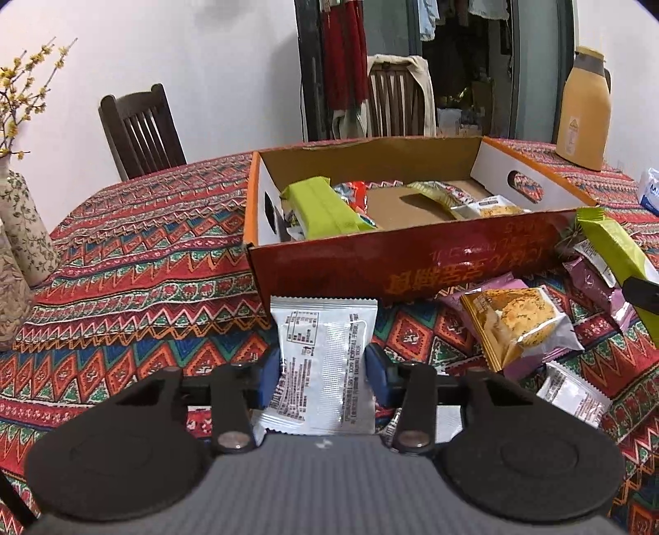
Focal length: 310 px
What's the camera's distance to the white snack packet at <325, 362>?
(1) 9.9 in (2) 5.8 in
2

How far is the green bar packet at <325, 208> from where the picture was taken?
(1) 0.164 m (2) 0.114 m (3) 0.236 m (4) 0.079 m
3

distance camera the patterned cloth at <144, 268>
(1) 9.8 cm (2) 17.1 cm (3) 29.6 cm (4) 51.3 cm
3

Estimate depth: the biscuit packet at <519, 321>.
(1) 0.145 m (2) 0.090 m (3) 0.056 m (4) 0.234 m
1

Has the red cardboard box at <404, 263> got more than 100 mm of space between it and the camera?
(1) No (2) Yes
2

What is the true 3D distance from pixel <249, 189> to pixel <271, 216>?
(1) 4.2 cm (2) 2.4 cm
1

